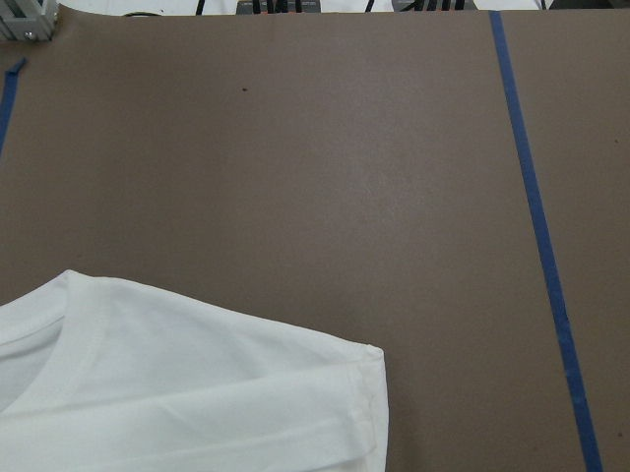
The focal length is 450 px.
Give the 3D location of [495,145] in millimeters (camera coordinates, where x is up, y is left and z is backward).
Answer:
(69, -138, -351)

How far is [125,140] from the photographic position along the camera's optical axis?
34.6cm

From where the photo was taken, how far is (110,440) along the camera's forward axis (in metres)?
0.269

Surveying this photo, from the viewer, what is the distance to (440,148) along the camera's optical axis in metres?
0.349

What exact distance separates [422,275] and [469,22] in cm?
23.7

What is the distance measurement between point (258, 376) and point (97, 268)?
0.132 meters

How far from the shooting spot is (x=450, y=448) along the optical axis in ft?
0.896

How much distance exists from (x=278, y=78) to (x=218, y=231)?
0.459 ft

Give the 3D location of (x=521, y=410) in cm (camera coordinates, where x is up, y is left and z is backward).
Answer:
(-10.9, -12.7, -28.2)

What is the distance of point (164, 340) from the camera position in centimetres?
29.1

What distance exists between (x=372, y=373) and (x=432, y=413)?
0.143 ft

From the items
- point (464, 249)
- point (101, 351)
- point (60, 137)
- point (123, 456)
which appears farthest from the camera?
point (60, 137)

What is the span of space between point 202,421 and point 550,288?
0.799ft

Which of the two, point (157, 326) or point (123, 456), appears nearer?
point (123, 456)

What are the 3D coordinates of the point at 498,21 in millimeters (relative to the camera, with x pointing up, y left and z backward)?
(187, -159, -397)

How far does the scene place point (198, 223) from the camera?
1.057ft

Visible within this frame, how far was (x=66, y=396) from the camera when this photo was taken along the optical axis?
10.93 inches

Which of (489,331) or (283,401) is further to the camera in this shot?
(489,331)

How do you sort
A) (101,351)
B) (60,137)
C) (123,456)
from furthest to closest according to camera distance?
(60,137) → (101,351) → (123,456)

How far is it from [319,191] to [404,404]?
156mm

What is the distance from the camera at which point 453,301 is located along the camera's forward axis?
306mm

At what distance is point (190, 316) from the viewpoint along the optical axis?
29.7 centimetres

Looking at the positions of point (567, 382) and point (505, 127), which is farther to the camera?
point (505, 127)
